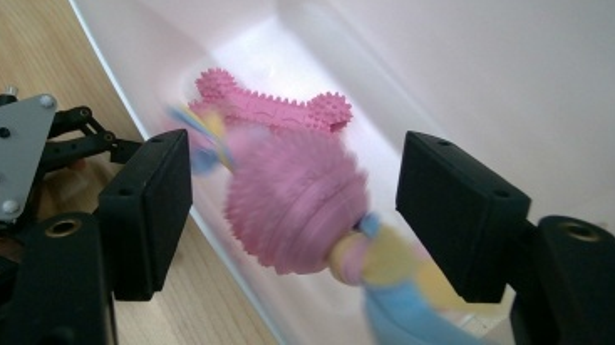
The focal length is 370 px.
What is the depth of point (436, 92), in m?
0.250
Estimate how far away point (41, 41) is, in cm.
33.4
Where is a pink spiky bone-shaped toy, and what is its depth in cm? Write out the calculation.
Position in the image: (243, 106)
Edge pixels: (199, 91), (345, 123)
Span in pixels = √((345 - 199)² + (123 - 91)²) = 149 px
Real span ≈ 10.7 cm
Distance = focal length · real span / span in pixels = 370 · 10.7 / 149 = 26.6 cm
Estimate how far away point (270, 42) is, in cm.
30.9
